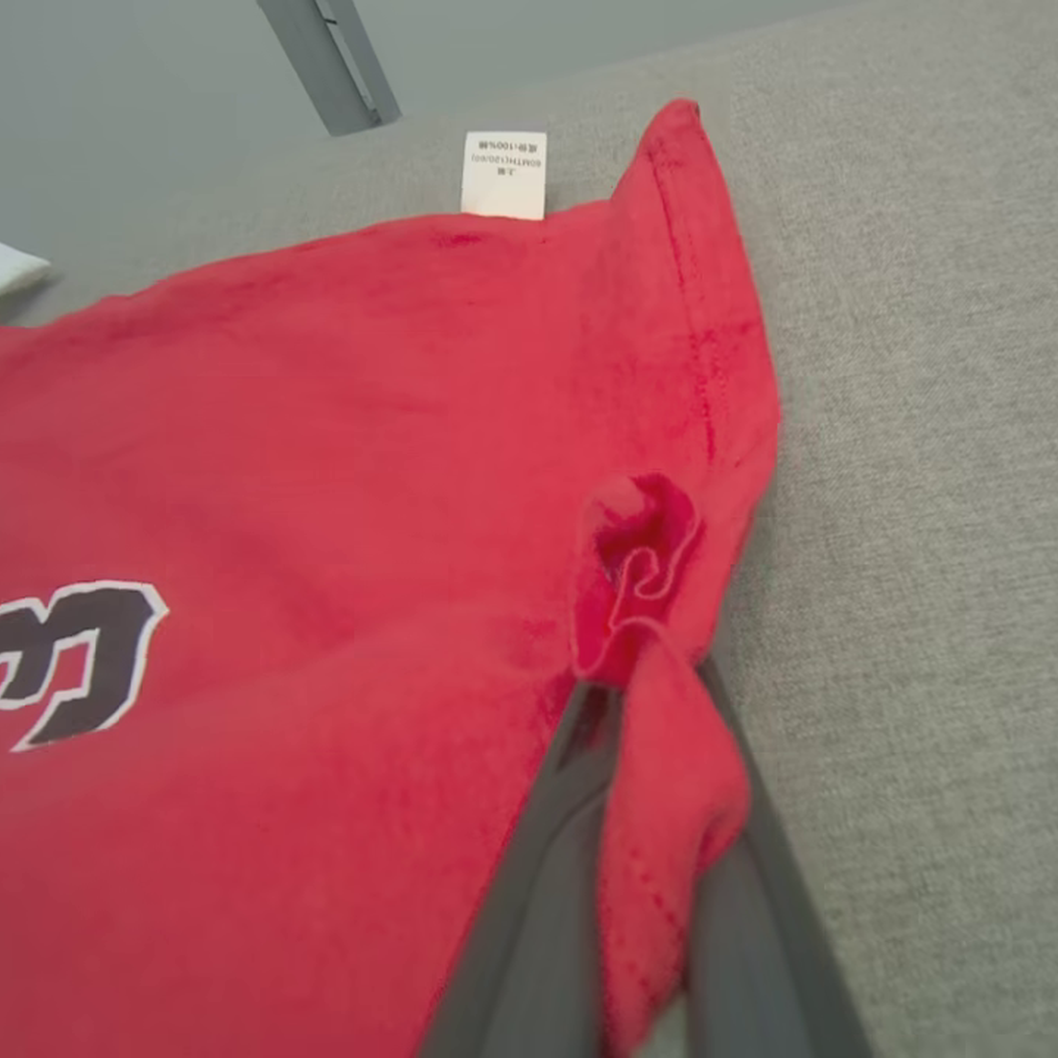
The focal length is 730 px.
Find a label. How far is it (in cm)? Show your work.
Position in the image: (501, 178)
Endpoints: (463, 176), (545, 176)
Apparent span = 545 - 463 = 82 px
Real span: about 2.5 cm
Distance = focal length * real span / apparent span = 730 * 2.5 / 82 = 22.3 cm
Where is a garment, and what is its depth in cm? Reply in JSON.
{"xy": [162, 607], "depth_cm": 15.2}
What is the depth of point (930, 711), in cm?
12.9
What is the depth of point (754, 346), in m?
0.153
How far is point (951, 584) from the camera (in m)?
0.140
